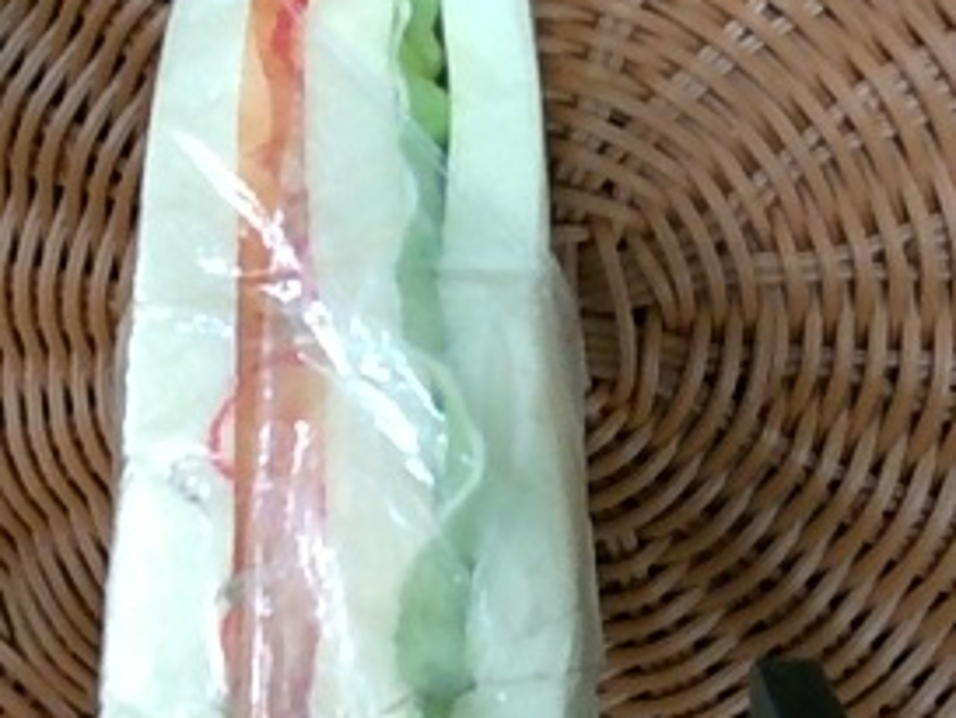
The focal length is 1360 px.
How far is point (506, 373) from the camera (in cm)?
15.7
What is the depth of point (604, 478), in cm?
22.2
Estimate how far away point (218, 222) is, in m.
0.17
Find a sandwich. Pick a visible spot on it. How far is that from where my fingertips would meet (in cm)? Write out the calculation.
Where the fingertips would meet: pixel (354, 627), depth ≈ 16.3 cm
Sandwich: pixel (337, 523), depth ≈ 14.4 cm
Forward = object depth - fingertip depth = 14.4 - 16.3 = -1.9 cm
Right of the fingertips ≈ 0.0 cm
Down from the fingertips ≈ -1.7 cm
Straight-line distance = √(forward² + right² + down²) = √((-1.9)² + 0.0² + (-1.7)²) = 2.5 cm
